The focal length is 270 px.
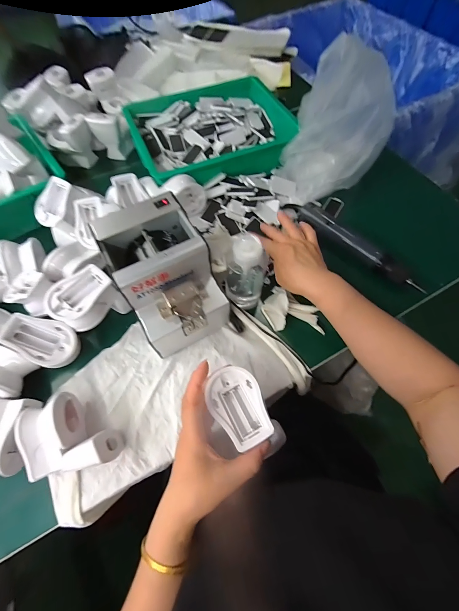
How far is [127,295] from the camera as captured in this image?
1.114ft

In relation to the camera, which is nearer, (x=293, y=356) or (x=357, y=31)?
(x=293, y=356)

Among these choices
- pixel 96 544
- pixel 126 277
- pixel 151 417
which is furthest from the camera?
pixel 96 544

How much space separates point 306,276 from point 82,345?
36.9 centimetres

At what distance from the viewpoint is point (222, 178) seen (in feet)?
1.777

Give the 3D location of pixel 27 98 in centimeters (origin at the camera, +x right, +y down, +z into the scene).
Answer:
(-41.8, -42.9, 55.4)

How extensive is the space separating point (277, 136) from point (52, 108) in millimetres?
491

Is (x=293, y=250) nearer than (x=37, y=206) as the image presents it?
Yes

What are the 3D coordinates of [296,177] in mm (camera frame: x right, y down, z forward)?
(142, -275, 571)

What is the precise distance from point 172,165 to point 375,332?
51.4 centimetres

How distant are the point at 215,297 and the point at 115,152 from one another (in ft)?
1.566

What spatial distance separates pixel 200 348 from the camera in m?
0.437

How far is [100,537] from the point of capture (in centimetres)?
80.4

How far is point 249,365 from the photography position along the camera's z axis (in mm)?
424

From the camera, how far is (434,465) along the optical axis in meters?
0.278

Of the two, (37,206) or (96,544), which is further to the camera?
(96,544)

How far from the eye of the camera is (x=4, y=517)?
1.202 ft

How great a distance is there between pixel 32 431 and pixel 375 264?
1.873ft

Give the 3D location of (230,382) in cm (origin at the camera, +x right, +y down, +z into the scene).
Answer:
(0.1, 9.3, 32.2)

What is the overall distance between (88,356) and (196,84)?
75.4 cm

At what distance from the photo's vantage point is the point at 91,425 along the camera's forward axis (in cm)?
37.8

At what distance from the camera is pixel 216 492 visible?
0.875 feet

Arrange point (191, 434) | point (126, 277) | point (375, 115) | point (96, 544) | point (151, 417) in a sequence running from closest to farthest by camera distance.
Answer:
point (191, 434) → point (126, 277) → point (151, 417) → point (375, 115) → point (96, 544)
